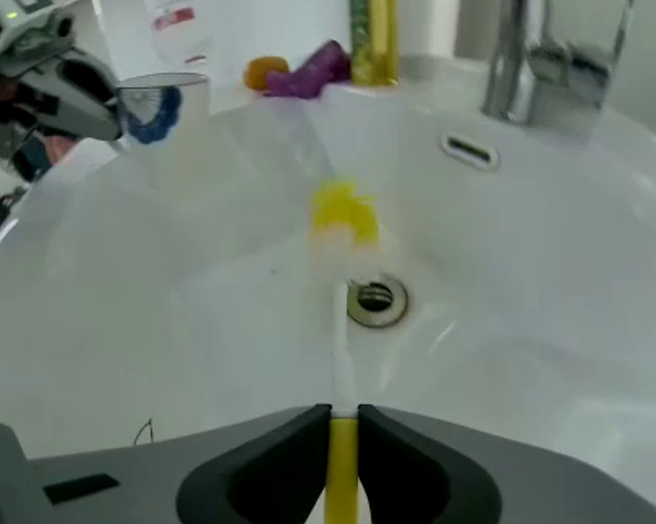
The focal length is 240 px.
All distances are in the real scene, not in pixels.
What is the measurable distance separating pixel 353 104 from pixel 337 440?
0.315m

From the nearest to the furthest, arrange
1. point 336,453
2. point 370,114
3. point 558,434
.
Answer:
point 336,453 < point 558,434 < point 370,114

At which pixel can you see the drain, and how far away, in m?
[374, 298], 0.220 m

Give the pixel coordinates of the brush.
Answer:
(340,353)

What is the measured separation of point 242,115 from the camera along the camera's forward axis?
1.075 ft

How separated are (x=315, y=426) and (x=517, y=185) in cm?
20.1

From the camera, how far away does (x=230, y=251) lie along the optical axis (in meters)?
0.289

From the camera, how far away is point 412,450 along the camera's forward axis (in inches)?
2.43

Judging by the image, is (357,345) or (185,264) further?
(185,264)

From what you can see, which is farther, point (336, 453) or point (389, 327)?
point (389, 327)

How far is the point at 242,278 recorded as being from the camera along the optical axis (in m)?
0.262

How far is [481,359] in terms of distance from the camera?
0.553ft

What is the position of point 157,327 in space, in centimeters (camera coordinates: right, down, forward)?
(-18.3, 6.6, 23.0)

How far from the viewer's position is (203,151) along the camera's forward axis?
1.026ft

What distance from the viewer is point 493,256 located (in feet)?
0.581

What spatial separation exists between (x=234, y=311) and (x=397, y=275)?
16.8 centimetres

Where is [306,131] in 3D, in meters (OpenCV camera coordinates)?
(-0.033, -0.195, 0.347)

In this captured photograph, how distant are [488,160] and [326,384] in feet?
0.714

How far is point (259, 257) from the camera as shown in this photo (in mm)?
278
